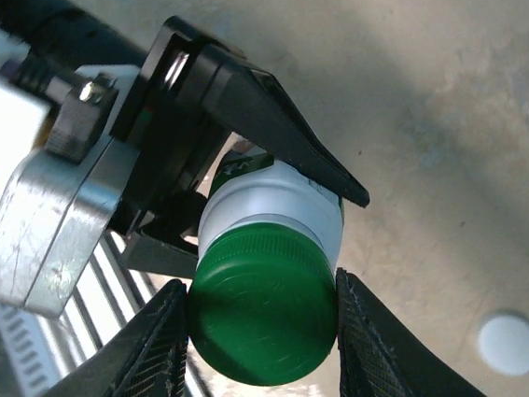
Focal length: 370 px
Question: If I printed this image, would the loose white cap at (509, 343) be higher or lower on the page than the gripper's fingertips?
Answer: lower

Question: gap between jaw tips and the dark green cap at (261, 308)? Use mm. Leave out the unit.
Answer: 7

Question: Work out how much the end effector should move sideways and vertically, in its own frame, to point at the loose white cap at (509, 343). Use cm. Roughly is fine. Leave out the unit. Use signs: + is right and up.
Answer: (18, -15)

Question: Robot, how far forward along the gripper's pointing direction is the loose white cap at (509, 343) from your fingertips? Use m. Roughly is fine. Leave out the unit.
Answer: 0.10

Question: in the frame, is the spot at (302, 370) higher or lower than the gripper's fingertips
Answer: lower

